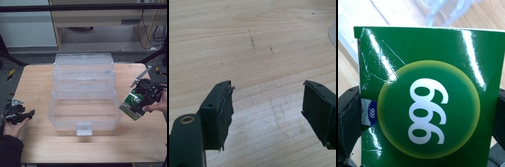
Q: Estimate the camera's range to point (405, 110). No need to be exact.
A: Approximately 8 centimetres.
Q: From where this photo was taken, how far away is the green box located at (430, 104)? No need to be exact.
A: Approximately 8 centimetres.
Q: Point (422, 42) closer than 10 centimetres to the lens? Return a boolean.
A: True
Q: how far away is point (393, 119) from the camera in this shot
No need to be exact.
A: Approximately 8 centimetres.
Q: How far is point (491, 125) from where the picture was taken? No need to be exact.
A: Approximately 9 centimetres.
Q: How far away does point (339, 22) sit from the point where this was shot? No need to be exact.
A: Approximately 28 centimetres.
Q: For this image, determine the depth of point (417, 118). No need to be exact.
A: Approximately 8 centimetres.
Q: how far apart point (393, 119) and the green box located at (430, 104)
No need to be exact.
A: Approximately 2 centimetres.
